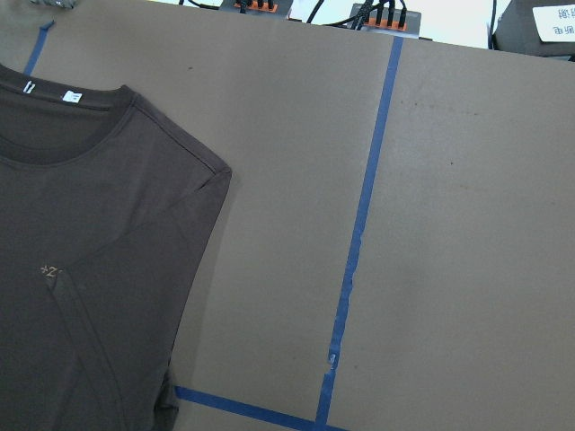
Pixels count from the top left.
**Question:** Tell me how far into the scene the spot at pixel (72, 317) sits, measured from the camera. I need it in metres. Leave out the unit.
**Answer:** 0.397

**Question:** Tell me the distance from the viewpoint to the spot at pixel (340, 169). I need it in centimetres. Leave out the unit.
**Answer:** 41.9

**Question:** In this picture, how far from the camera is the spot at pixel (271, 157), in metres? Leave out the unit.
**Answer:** 0.427

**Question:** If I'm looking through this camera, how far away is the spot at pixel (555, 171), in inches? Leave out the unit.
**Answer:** 15.9

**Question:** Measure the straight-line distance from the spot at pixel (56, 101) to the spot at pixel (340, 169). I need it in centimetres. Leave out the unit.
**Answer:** 32.2

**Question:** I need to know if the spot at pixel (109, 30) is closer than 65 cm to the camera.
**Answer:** yes

